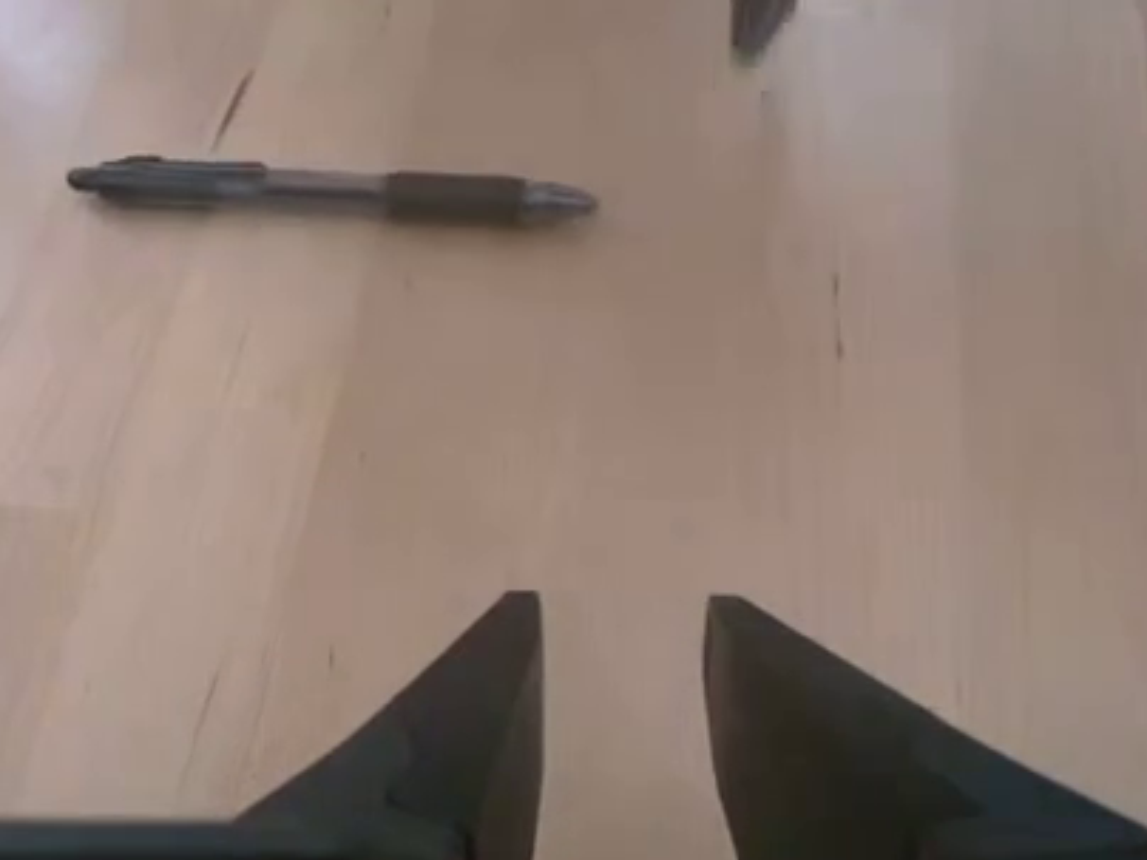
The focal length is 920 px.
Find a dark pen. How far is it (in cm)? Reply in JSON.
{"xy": [140, 180], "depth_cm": 24.2}
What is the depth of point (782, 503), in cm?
19.5
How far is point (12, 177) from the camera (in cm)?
25.4
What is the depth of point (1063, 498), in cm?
19.0
